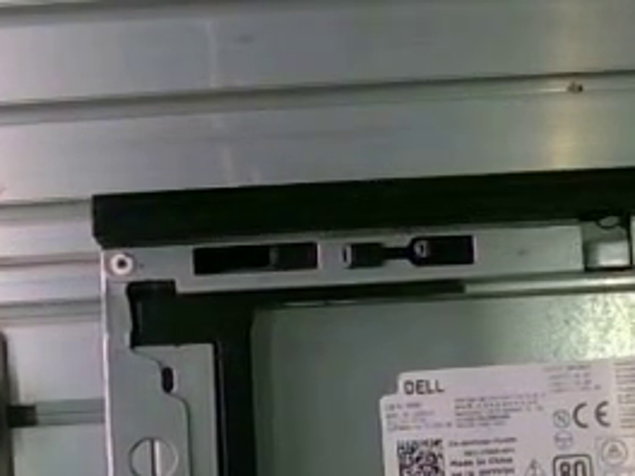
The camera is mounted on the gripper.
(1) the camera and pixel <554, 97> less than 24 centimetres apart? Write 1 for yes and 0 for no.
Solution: 0
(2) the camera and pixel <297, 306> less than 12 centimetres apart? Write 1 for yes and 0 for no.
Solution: 0
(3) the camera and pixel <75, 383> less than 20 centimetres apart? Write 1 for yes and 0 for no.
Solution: 0
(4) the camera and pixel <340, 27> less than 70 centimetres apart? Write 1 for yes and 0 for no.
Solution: 1
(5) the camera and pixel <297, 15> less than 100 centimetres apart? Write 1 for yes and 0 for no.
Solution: 1
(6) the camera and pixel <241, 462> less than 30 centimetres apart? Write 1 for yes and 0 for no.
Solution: 1
